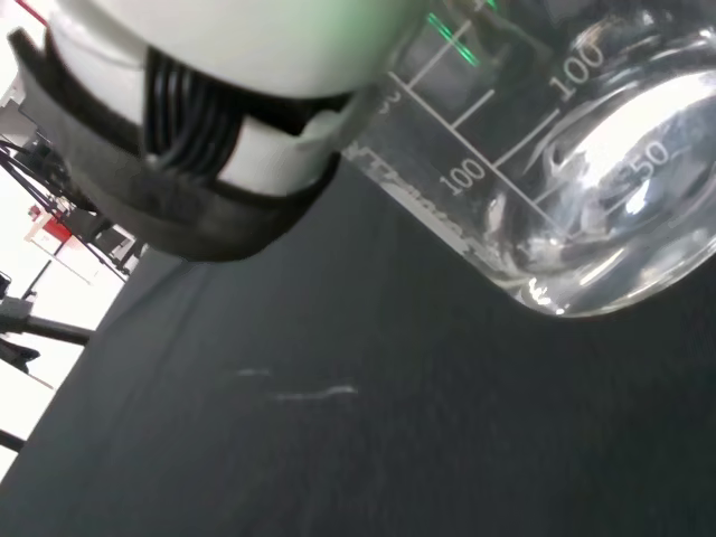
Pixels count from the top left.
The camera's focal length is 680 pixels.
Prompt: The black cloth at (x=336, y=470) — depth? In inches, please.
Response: 9.4 inches.

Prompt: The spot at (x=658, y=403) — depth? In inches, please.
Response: 6.3 inches.

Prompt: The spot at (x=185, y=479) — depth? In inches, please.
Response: 12.8 inches.

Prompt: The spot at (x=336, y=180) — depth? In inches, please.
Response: 17.6 inches.

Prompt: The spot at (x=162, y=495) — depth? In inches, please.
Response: 13.1 inches.

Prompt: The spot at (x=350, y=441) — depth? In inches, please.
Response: 9.6 inches.

